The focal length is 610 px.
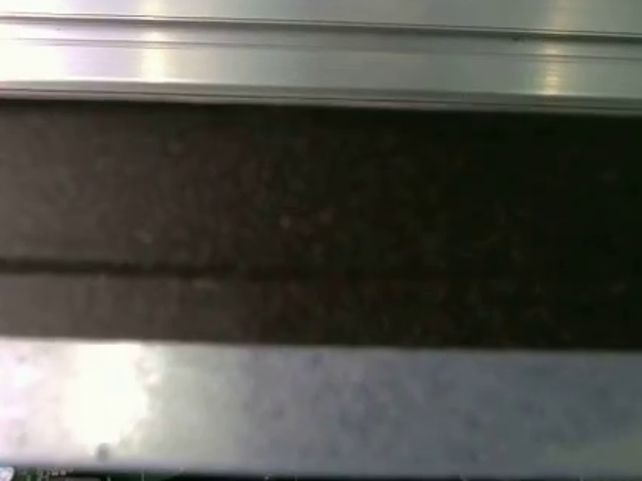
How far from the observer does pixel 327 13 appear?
194 mm

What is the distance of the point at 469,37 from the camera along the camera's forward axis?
19.4 cm

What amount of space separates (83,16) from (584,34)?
0.536ft

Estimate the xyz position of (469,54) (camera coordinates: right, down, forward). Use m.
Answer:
(0.048, -0.061, 0.194)

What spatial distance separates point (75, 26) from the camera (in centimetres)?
19.6

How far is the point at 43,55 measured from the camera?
7.78 inches

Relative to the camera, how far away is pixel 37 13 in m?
0.196

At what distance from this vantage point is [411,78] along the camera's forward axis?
0.196 meters

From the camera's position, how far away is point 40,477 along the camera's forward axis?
0.593 ft

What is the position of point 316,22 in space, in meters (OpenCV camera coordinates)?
(-0.001, -0.071, 0.195)

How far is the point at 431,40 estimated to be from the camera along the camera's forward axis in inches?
7.65

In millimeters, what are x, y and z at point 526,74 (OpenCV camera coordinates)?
(67, -54, 194)

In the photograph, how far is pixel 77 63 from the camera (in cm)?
19.8
